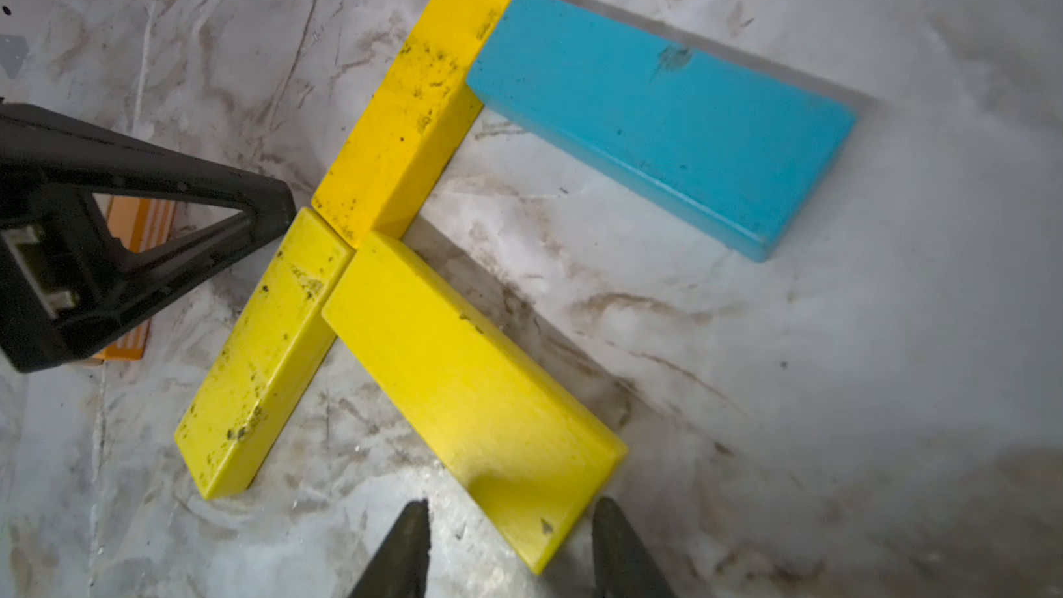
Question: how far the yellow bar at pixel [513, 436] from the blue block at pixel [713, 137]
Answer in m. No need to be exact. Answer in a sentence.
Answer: The blue block at pixel [713, 137] lies at a distance from the yellow bar at pixel [513, 436] of about 0.07 metres.

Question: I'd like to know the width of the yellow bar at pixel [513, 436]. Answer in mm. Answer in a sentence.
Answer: In reality, the yellow bar at pixel [513, 436] is 31 millimetres wide.

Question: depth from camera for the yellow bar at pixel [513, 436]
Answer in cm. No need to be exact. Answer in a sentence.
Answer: The yellow bar at pixel [513, 436] sits 10 centimetres from the camera.

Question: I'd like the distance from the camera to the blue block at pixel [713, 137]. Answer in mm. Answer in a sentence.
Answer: From where the picture was taken, the blue block at pixel [713, 137] is about 91 millimetres away.

